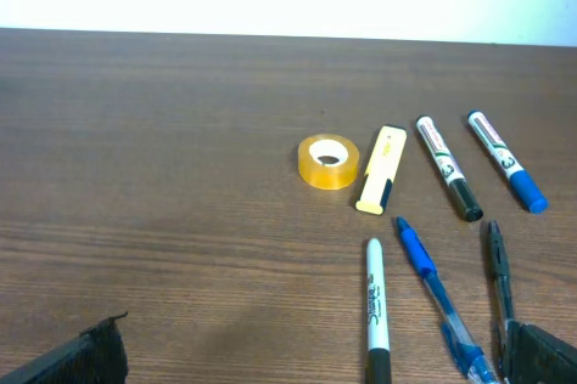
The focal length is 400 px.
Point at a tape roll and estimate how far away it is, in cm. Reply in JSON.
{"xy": [329, 156], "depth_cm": 36.0}
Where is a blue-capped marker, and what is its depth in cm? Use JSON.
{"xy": [535, 201], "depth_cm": 31.9}
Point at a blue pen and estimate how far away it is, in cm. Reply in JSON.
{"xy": [466, 353], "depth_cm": 22.9}
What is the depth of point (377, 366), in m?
0.221
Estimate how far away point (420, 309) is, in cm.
25.8
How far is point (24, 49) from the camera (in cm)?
52.2
